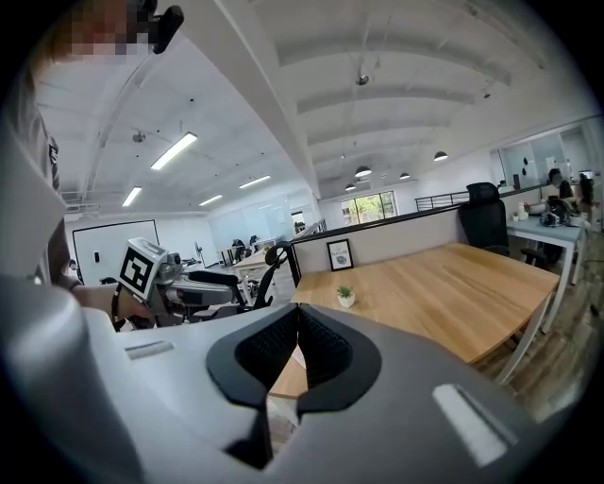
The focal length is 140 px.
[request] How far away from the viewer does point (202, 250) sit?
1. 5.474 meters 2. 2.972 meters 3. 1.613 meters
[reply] 1.
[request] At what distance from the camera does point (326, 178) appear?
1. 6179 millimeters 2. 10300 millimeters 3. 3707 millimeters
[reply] 1.
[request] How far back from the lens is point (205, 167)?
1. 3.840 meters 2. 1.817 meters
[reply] 1.
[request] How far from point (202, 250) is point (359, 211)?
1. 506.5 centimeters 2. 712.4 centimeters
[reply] 2.
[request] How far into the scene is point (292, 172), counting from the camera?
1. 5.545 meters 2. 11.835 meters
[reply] 1.
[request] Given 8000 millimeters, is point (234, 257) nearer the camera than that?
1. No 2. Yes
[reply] 2.
